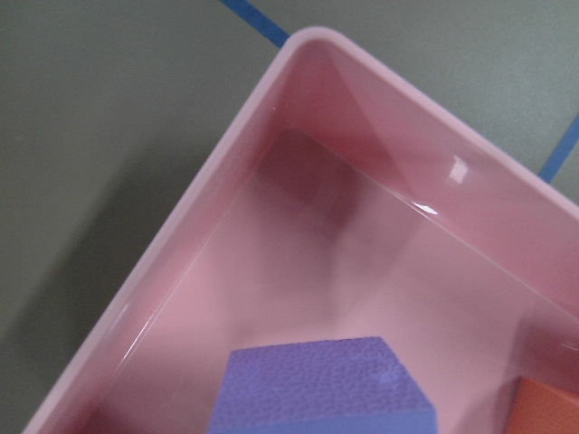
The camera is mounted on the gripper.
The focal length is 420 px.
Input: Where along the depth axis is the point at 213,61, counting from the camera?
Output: 24.5 centimetres
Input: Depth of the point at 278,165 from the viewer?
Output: 24.8 centimetres
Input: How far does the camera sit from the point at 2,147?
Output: 23.3 centimetres
